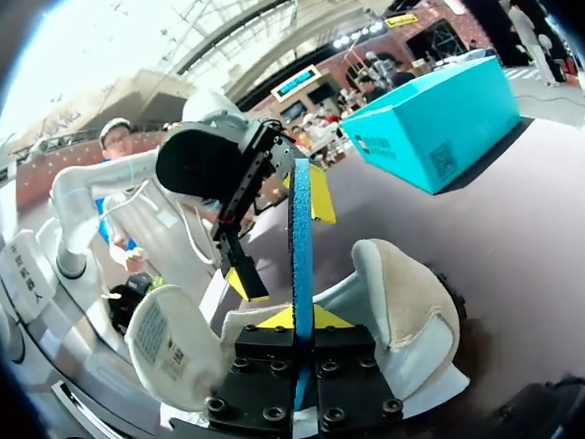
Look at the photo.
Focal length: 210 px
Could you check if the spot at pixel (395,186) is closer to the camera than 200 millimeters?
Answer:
no
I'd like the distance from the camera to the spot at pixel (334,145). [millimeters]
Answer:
2471 millimeters
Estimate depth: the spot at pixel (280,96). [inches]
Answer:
243.8 inches
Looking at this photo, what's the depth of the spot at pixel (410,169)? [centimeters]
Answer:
28.1 centimeters
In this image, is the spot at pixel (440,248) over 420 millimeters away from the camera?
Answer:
no
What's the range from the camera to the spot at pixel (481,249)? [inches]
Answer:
5.4 inches
